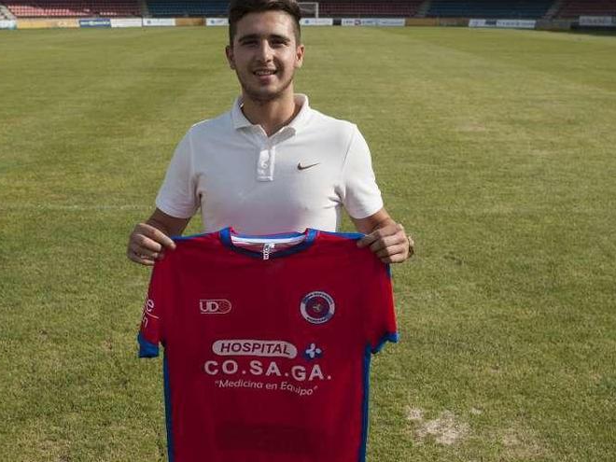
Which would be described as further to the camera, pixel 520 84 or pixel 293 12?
pixel 520 84

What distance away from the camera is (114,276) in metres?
6.10

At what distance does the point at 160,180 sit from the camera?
361 inches

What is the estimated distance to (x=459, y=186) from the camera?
906 centimetres

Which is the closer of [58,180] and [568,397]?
[568,397]

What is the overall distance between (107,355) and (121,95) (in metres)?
12.3

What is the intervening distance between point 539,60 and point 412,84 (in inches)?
349

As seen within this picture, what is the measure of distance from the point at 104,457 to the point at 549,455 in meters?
2.33

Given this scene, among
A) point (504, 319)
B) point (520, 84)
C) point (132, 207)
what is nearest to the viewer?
point (504, 319)

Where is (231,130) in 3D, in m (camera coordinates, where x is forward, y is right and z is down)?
(2.51, -0.26, -0.35)

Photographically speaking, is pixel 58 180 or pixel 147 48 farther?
pixel 147 48

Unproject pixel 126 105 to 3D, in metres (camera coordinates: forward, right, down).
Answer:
(14.70, -3.68, -2.54)

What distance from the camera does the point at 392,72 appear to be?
2116cm

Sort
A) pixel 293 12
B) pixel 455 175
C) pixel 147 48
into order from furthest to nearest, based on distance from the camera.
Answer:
pixel 147 48 → pixel 455 175 → pixel 293 12

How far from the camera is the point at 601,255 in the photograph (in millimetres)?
6836

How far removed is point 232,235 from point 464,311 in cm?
345

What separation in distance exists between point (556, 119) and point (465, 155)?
3.74 meters

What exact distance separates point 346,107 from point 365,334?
1249cm

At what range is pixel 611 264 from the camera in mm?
6605

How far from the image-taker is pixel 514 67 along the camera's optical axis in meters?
22.7

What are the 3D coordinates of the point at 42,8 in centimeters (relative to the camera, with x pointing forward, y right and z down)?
(6025, -2218, -1857)

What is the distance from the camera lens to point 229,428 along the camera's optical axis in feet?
8.74

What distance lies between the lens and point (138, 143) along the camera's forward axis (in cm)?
1126
